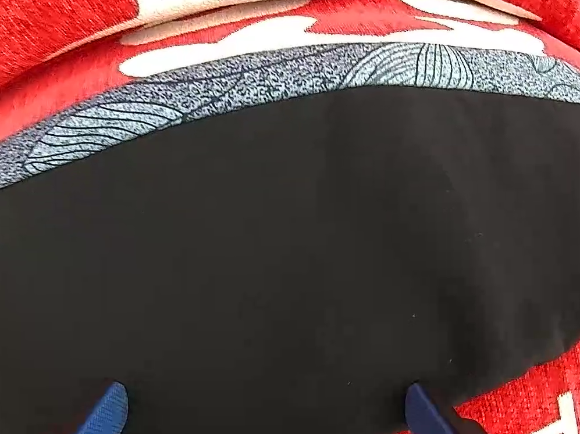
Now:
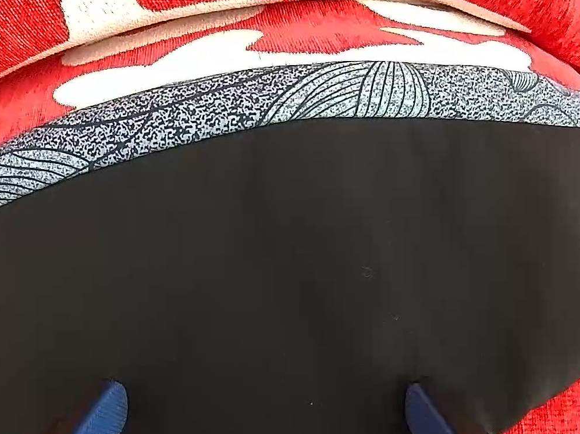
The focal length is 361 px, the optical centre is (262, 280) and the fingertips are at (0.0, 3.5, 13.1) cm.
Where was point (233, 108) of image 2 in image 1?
[316, 73]
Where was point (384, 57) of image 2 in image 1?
[427, 40]
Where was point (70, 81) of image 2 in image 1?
[134, 57]
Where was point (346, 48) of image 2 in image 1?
[391, 32]
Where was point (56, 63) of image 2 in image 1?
[116, 43]
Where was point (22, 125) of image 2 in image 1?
[93, 91]
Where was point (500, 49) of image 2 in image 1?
[517, 35]
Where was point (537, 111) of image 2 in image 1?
[557, 89]
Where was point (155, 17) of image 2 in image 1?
[219, 1]
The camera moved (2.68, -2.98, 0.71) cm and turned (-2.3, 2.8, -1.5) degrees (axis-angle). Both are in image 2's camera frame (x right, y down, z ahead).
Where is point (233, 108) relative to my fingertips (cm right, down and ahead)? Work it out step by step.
Same point in image 1: (316, 73)
Lens distortion: too large to triangulate
Estimated depth ≈ 13.6 cm
Right of the camera ≈ -1.2 cm
Down from the camera ≈ -7.1 cm
From the fingertips = (right, down, depth) - fingertips = (-1.2, -7.1, 13.6) - (0.0, 3.5, 13.1) = (-1.2, -10.6, 0.5) cm
If I closed now, would that point be between the fingertips? no
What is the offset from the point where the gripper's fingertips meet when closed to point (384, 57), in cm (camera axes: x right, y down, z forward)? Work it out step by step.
Same point in image 1: (427, 40)
Lens distortion: too large to triangulate
Estimated depth ≈ 15.5 cm
Right of the camera ≈ 6.4 cm
Down from the camera ≈ -11.7 cm
From the fingertips = (right, down, depth) - fingertips = (6.4, -11.7, 15.5) - (0.0, 3.5, 13.1) = (6.4, -15.2, 2.4) cm
If I closed now, would that point be between the fingertips? no
